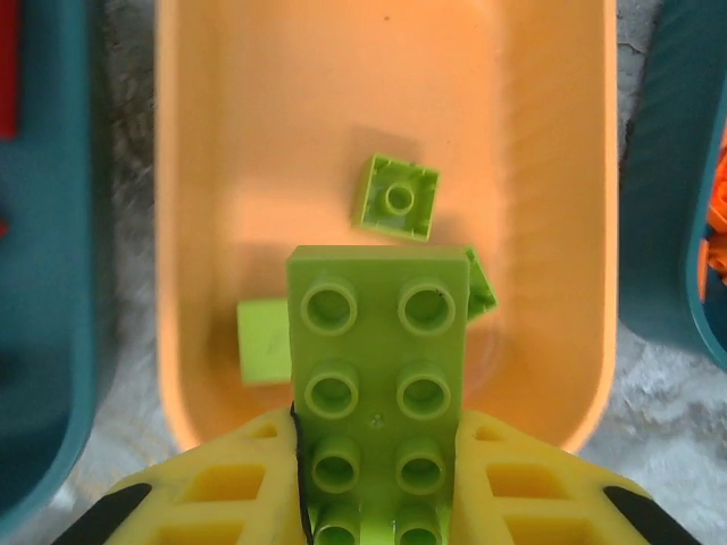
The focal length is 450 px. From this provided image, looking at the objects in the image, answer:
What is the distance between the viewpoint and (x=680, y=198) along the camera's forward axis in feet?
0.63

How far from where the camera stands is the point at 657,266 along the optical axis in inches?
7.80

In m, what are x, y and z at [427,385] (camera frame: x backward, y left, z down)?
(-0.078, -0.010, 0.020)

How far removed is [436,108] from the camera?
21.8cm

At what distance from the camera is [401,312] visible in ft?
0.24

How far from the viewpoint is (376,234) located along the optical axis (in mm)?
207

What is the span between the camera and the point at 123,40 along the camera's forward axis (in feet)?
0.62

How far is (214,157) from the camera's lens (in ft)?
0.62

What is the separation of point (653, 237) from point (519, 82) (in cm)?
9.5

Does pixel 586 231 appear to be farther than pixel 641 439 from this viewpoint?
No

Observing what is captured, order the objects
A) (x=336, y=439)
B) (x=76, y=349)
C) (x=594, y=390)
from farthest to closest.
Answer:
(x=594, y=390)
(x=76, y=349)
(x=336, y=439)

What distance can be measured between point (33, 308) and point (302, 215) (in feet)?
0.38

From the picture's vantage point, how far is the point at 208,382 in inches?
6.57

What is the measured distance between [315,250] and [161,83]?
3.71 inches

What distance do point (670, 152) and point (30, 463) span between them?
294 mm

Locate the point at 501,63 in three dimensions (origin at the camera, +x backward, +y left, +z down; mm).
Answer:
(-216, -65, -103)

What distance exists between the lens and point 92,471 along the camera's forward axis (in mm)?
189

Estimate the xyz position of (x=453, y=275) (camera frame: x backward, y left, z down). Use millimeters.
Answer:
(-74, -14, 0)

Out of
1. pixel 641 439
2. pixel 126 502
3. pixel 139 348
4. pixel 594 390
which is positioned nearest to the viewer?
pixel 126 502

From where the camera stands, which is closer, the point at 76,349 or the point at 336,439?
the point at 336,439

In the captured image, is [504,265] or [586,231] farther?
[504,265]

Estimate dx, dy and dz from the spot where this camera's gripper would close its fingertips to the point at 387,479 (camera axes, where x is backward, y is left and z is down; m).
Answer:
(0.010, -0.002, 0.004)

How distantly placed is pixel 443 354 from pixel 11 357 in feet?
0.62

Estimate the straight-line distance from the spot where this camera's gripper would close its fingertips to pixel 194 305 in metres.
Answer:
0.09

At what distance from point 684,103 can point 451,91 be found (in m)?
0.11

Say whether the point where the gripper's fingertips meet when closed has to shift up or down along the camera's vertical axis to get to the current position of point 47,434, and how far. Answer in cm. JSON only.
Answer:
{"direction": "down", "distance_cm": 3.0}

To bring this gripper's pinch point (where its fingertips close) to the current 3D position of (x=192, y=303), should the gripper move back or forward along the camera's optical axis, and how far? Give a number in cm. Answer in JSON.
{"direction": "forward", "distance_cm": 6.2}
